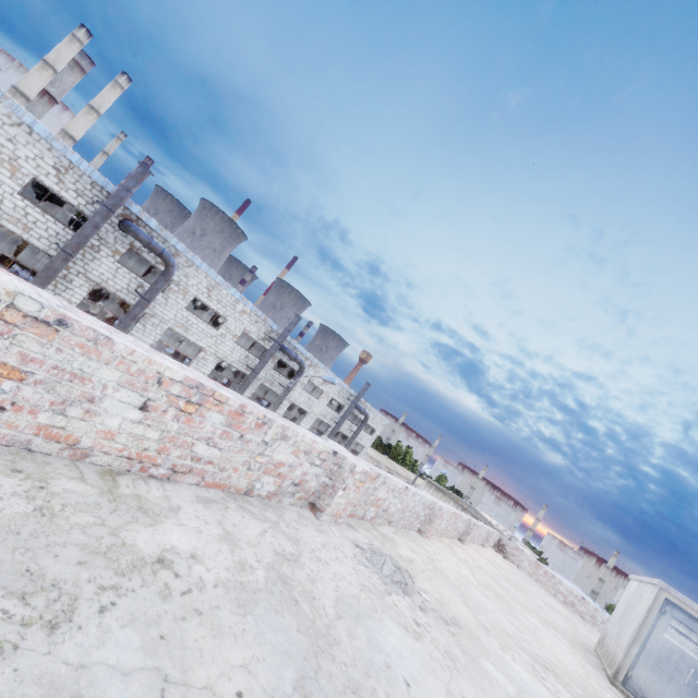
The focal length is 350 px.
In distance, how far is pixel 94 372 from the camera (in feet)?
6.92

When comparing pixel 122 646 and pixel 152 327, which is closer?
pixel 122 646

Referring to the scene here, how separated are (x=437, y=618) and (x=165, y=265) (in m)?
20.5

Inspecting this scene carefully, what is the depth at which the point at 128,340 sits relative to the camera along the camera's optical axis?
229cm

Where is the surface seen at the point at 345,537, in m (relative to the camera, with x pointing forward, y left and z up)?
(4.37, 0.05, -2.35)

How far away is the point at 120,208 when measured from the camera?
58.4ft

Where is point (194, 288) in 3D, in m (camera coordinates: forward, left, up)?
(21.95, 9.71, 3.81)

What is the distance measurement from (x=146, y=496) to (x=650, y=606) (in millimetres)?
10168

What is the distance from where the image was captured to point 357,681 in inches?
84.7

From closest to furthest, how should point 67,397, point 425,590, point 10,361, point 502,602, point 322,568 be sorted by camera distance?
1. point 10,361
2. point 67,397
3. point 322,568
4. point 425,590
5. point 502,602

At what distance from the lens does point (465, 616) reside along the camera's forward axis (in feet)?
15.5

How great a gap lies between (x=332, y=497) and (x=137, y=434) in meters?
2.57

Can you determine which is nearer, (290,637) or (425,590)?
(290,637)

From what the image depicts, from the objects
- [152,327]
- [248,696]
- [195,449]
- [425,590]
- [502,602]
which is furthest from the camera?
[152,327]

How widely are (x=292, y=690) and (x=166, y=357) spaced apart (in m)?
2.17

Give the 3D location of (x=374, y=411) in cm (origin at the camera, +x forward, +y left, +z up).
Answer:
(4231, -311, -760)

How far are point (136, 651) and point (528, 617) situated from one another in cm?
904

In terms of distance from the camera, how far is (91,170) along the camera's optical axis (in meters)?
16.3

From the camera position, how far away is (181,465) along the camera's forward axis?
9.21 ft

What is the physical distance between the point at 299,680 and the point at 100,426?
188 cm

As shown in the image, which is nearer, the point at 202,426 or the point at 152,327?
the point at 202,426

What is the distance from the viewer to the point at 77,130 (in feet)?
195

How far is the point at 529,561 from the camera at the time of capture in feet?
56.6
